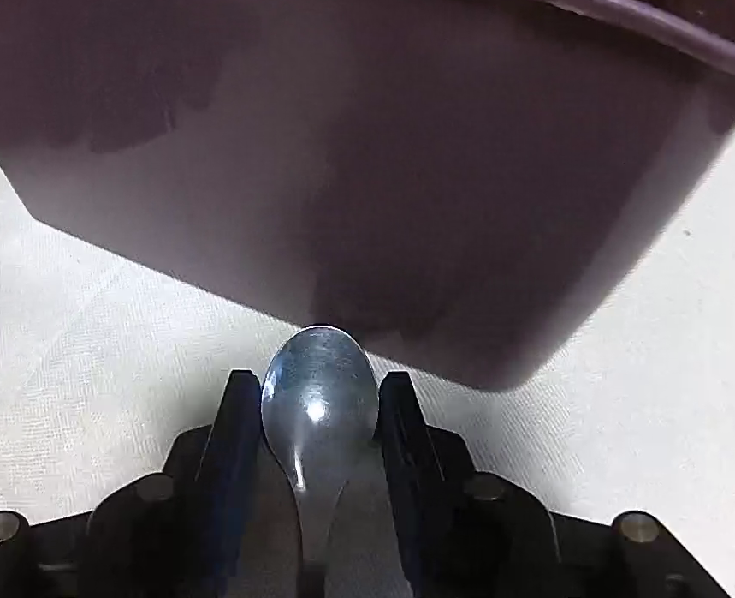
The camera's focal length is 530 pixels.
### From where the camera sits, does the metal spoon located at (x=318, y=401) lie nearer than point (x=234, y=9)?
Nope

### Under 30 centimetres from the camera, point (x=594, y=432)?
Yep

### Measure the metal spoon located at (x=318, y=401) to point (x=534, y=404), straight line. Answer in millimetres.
62 millimetres

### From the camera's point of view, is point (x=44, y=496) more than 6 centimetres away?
Yep

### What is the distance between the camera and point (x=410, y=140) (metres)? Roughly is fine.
0.08 metres

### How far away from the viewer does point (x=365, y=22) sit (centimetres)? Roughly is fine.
6 centimetres

